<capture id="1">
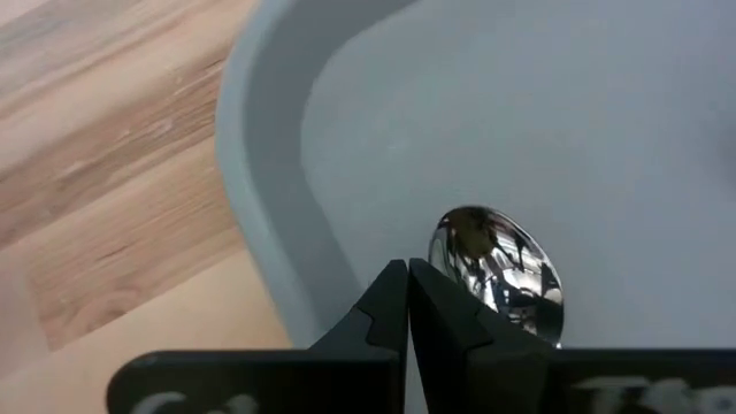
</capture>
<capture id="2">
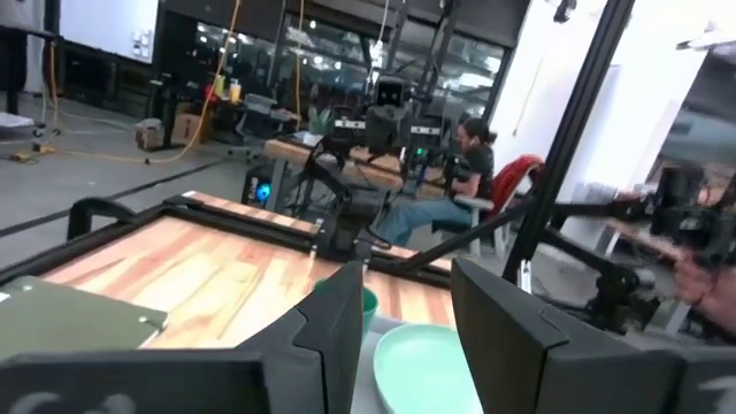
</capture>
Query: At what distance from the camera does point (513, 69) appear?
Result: 168.4in
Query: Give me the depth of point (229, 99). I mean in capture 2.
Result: 151.5in
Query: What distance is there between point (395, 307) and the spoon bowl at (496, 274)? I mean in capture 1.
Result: 1.9in
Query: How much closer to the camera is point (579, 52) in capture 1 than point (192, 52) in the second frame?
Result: 144.0in
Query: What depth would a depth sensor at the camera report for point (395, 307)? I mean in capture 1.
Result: 2.9in
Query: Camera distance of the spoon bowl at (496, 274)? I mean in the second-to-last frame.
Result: 4.3in
